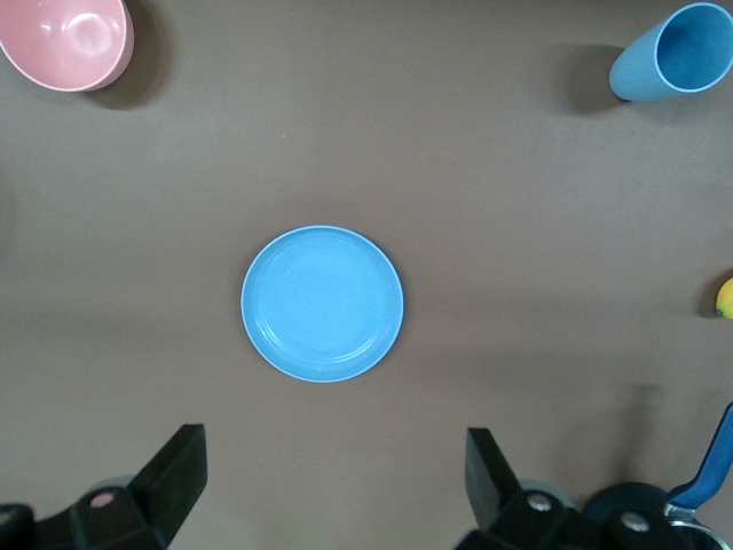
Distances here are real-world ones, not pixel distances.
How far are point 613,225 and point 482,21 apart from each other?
0.290 meters

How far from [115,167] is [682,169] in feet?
2.258

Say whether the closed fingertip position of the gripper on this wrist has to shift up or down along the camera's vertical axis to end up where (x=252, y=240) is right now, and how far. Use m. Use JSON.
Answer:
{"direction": "up", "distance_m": 0.105}

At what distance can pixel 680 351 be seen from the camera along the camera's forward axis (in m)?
0.581

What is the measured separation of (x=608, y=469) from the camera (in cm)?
61.5

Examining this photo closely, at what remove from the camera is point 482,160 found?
531 millimetres

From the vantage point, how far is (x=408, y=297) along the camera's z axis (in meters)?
0.564

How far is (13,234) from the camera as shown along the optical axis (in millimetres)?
546

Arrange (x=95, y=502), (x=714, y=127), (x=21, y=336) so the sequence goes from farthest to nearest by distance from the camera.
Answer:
(x=21, y=336), (x=714, y=127), (x=95, y=502)

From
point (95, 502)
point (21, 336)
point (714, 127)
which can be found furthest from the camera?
point (21, 336)

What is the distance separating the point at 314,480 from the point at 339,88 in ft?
1.692

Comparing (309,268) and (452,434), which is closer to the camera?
(309,268)

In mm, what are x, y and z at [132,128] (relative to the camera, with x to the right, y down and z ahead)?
(-282, -176, 522)

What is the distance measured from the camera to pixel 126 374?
584mm

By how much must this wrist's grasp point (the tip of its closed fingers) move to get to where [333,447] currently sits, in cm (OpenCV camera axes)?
(-3.8, 17.4, 44.2)

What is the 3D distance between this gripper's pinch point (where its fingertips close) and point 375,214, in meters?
0.404

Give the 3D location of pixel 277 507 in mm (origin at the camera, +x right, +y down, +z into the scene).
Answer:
(-130, 327, 625)

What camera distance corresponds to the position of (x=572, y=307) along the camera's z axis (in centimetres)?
56.8

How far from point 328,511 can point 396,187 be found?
46.1 centimetres

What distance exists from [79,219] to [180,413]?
0.280 meters

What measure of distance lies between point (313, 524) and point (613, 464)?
1.417 ft

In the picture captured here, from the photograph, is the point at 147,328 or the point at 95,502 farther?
the point at 147,328

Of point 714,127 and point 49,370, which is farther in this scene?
point 49,370

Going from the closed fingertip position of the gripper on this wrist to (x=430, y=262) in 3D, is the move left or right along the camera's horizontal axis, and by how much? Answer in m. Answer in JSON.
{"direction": "right", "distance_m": 0.087}

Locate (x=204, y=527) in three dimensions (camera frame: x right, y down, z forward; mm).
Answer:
(-237, 361, 632)

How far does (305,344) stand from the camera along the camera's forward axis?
569 millimetres

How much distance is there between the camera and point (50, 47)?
1.599 ft
